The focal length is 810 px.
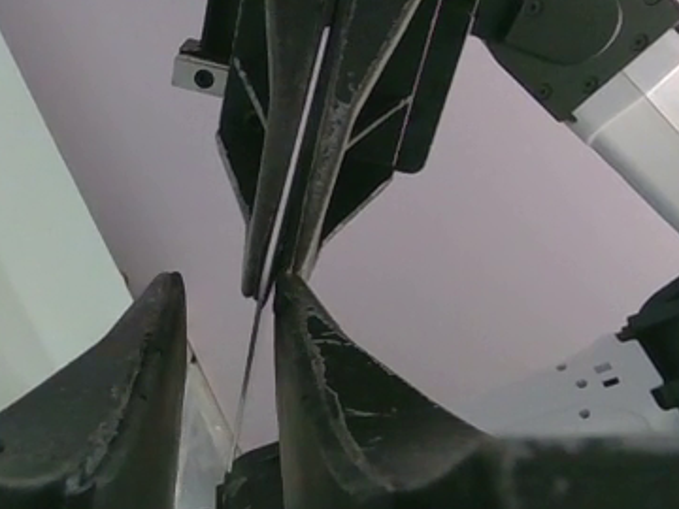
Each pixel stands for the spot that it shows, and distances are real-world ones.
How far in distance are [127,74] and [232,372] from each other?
0.317 metres

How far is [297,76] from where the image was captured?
0.175m

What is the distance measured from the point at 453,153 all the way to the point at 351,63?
0.567m

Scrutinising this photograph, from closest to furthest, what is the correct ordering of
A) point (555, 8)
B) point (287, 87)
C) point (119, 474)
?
point (119, 474) < point (287, 87) < point (555, 8)

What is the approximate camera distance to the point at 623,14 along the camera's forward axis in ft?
0.970

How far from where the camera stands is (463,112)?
28.25 inches

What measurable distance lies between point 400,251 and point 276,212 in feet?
1.993

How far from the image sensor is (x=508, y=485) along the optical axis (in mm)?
34

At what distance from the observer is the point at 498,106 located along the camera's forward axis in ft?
2.353

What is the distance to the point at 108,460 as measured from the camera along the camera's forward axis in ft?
0.222

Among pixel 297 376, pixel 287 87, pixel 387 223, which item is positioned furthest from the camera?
pixel 387 223

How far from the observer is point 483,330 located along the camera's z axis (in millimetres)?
810

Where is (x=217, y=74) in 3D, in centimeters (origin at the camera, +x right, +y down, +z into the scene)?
(-3.5, -5.2, 22.9)

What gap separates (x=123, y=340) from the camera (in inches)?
4.20

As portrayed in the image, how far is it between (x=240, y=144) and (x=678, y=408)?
0.979ft

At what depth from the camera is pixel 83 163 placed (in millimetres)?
715

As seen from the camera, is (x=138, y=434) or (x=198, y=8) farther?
(x=198, y=8)

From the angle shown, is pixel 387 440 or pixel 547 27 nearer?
pixel 387 440

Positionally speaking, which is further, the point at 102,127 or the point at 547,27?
the point at 102,127

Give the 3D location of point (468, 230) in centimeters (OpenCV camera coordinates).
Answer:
(11.6, -2.3, 76.5)

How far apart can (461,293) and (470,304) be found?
0.015 metres

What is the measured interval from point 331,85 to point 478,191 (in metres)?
0.588

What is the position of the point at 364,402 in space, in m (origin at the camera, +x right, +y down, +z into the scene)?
(0.002, 0.016, 0.089)
